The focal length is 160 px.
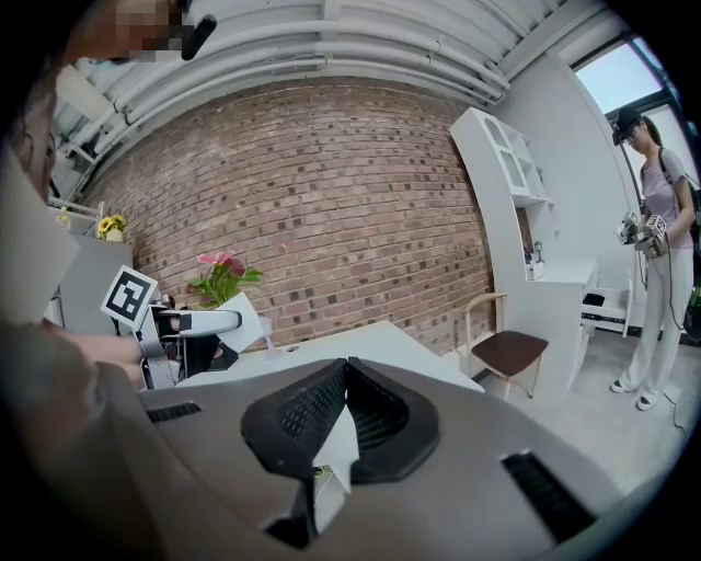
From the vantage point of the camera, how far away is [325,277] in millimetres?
811

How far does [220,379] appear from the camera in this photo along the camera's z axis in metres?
0.495

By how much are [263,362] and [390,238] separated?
2.849ft

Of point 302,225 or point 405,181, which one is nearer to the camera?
point 302,225

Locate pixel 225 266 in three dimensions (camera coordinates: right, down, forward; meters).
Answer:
(-0.192, -0.017, 0.216)

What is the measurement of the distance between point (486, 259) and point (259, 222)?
148.9 centimetres

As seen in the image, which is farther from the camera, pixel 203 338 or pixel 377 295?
pixel 377 295

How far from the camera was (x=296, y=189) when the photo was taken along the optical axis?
2.552ft

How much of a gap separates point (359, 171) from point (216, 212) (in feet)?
2.685

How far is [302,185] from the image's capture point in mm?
784

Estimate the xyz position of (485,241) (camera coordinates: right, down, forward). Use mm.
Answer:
(992, -268, 1005)

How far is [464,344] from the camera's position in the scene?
97.8 cm

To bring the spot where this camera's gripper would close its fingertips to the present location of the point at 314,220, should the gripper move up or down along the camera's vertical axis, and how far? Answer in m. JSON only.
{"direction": "up", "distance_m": 0.342}

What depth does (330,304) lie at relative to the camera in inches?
32.17

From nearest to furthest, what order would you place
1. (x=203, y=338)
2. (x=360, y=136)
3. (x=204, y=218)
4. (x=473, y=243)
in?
(x=203, y=338) → (x=204, y=218) → (x=360, y=136) → (x=473, y=243)

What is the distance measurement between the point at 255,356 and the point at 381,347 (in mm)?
593

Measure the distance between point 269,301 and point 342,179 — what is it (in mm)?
747

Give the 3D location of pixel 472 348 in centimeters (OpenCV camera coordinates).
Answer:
(74.3, 43.5, 83.1)

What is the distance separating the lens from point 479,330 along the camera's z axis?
1.003 meters

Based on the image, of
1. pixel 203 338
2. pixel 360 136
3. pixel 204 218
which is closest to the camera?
pixel 203 338

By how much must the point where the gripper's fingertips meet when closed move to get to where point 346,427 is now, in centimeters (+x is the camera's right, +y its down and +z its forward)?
(-0.2, 26.2, 17.0)

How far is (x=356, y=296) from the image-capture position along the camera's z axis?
2.753 ft

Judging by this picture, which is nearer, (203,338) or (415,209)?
(203,338)

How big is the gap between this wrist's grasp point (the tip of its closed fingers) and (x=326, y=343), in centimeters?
67.0

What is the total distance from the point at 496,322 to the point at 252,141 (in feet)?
6.590

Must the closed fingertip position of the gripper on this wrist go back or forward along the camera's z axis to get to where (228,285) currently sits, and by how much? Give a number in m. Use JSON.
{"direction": "forward", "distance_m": 0.114}

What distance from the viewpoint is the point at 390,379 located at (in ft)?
0.250
